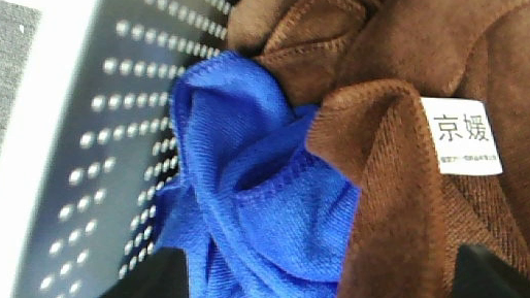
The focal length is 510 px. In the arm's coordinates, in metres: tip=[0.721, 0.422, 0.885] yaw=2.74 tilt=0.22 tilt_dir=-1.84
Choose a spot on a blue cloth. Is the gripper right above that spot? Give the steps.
Blue cloth: pixel (259, 193)
Where the gripper would land: (320, 207)
Error right in the image ≈ -0.022 m
Error up in the image ≈ 0.008 m
Image right, in the arm's axes = (cos(yaw), sin(yaw)) = (cos(2.74), sin(2.74)) = (-0.920, 0.391)
Image up, in the arm's axes = (-sin(yaw), cos(yaw)) = (-0.391, -0.920)
Move = error right * image right + error up * image up = -0.022 * (-0.920, 0.391) + 0.008 * (-0.391, -0.920) = (0.017, -0.016) m
Target = tip + move = (0.721, 0.422) + (0.017, -0.016) = (0.738, 0.406) m
Distance to move = sqrt(0.017^2 + (-0.016)^2) = 0.023 m
Lined up (within 0.02 m)? 0.023 >= 0.02, so no
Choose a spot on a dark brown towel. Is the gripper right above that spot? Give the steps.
Dark brown towel: pixel (496, 39)
Where the gripper would land: (320, 207)
Error right in the image ≈ 0.061 m
Error up in the image ≈ 0.063 m
Image right, in the arm's axes = (cos(yaw), sin(yaw)) = (cos(2.74), sin(2.74)) = (-0.920, 0.391)
Image up, in the arm's axes = (-sin(yaw), cos(yaw)) = (-0.391, -0.920)
Move = error right * image right + error up * image up = 0.061 * (-0.920, 0.391) + 0.063 * (-0.391, -0.920) = (-0.081, -0.034) m
Target = tip + move = (0.721, 0.422) + (-0.081, -0.034) = (0.640, 0.388) m
Distance to move = sqrt((-0.081)^2 + (-0.034)^2) = 0.088 m
Lined up (within 0.02 m)? 0.088 >= 0.02, so no
